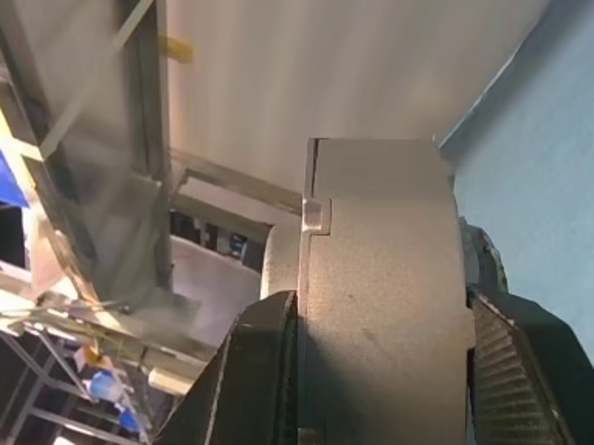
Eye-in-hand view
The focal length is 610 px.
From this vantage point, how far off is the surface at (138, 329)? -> 1.115 meters
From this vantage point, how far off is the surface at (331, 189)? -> 0.108 meters
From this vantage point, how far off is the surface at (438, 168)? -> 0.111 meters
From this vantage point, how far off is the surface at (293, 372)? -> 0.082 meters
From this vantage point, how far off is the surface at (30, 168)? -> 0.643 meters
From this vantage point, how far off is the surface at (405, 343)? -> 0.089 meters
